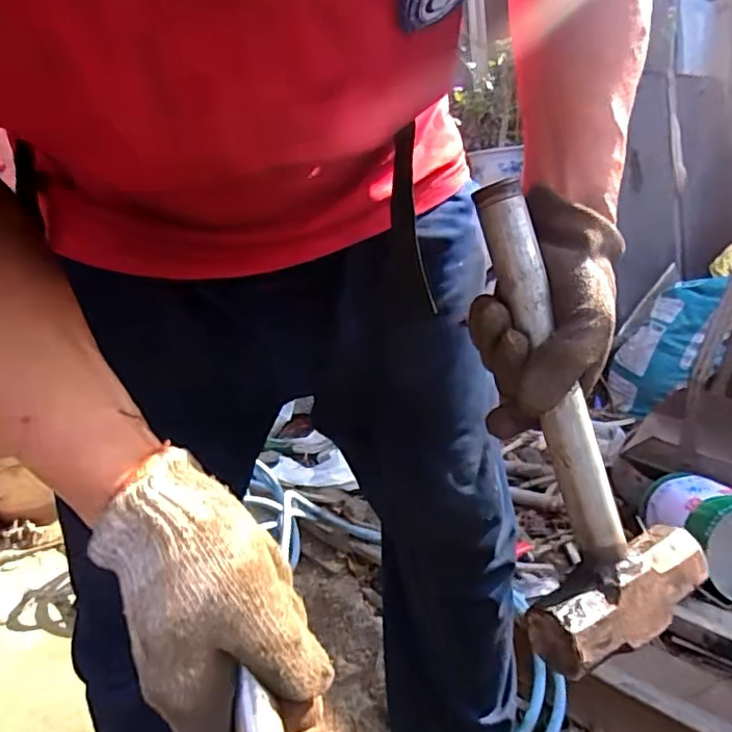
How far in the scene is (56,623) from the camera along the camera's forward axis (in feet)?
3.804

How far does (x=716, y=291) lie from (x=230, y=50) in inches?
62.74

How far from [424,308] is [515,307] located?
160 millimetres

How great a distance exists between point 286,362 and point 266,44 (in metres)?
0.394

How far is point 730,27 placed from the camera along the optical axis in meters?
2.286

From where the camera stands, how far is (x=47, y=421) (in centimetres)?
27.9

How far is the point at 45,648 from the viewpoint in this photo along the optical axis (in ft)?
3.554

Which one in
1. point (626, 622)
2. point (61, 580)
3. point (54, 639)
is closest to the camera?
point (626, 622)

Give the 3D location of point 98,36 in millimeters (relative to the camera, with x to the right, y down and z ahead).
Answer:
(-87, -107, 191)

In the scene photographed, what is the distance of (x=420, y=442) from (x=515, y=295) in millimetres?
203

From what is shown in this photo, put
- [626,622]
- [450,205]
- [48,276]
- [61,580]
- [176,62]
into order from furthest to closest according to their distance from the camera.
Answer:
[61,580]
[450,205]
[626,622]
[48,276]
[176,62]

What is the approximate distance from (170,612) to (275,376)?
34.2cm

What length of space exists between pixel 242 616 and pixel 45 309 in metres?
0.199

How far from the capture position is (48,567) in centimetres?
137.7

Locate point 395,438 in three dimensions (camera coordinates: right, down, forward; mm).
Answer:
(28, 69, 556)

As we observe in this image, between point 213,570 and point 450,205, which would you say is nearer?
point 213,570

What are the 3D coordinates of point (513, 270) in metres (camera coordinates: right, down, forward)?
(0.098, -0.063, 0.388)

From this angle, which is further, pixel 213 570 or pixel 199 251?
pixel 199 251

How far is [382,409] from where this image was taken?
561mm

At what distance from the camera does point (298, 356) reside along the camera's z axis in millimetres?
575

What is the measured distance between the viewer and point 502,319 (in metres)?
0.393

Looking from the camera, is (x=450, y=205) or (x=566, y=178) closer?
(x=566, y=178)

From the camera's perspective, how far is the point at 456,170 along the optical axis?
0.537 m
